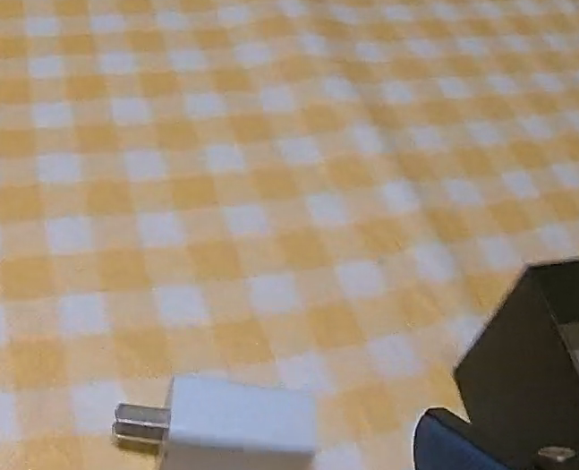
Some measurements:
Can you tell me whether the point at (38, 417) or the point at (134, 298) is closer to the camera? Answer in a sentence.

The point at (38, 417) is closest.

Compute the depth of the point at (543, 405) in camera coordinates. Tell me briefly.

Roughly 0.205 m.

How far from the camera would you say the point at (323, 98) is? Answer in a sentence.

The point at (323, 98) sits about 0.345 m away.

